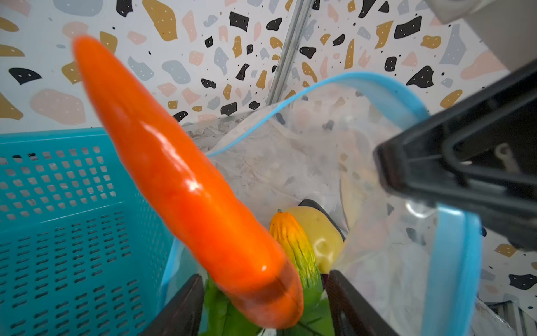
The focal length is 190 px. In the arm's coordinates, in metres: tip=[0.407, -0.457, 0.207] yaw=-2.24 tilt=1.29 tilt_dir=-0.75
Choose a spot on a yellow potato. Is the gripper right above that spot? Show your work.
Yellow potato: at (320, 233)
Where the gripper would land: (263, 286)
Offset right in the picture ≈ 0.095 m
Offset up in the picture ≈ 0.086 m
Picture right, in the arm's axes = (cos(yaw), sin(yaw)) = (cos(-2.24), sin(-2.24)) = (-0.620, -0.784)
Picture up, in the arm's axes = (-sin(yaw), cos(yaw)) = (0.784, -0.620)
Move = offset right * picture right + offset up * picture up = 0.095 * (-0.620, -0.784) + 0.086 * (0.784, -0.620) = (0.009, -0.128) m
New position = tip + move = (0.407, -0.457) + (0.009, -0.128) = (0.416, -0.585) m
Distance to move = sqrt(0.009^2 + (-0.128)^2) = 0.128 m
Lined up (within 0.02 m)? 0.128 >= 0.02, so no
